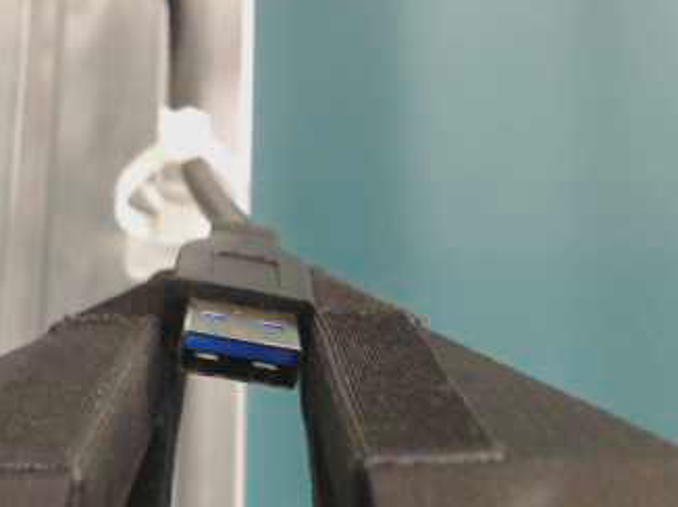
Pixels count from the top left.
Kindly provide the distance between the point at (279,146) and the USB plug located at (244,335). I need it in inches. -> I get 6.6 inches.
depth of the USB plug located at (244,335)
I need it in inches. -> It's 5.7 inches away.
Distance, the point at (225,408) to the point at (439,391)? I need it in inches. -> Around 6.5 inches, point to point.
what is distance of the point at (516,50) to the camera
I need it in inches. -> Roughly 12.7 inches from the viewpoint.
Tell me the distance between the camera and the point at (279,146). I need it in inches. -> Close to 12.2 inches.
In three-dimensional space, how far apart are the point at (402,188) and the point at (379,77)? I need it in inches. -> It's about 1.1 inches.
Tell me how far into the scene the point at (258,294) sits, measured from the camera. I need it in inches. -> Maybe 5.8 inches.
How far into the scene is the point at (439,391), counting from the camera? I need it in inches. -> I'd say 4.2 inches.
